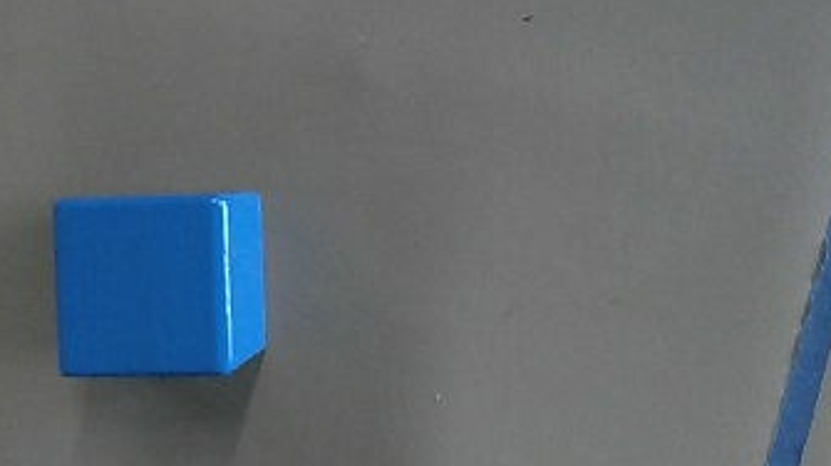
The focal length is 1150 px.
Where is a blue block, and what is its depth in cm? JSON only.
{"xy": [157, 271], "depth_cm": 31.5}
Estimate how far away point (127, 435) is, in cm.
37.0
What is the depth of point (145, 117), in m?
0.37
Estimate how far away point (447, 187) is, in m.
0.36
